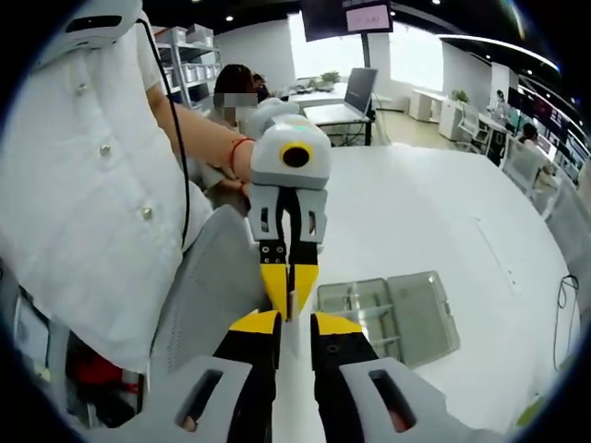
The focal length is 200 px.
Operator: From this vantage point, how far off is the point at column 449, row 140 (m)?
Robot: 2.57
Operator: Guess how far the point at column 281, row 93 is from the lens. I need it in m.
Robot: 1.95
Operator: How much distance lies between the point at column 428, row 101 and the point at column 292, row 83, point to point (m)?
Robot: 3.14
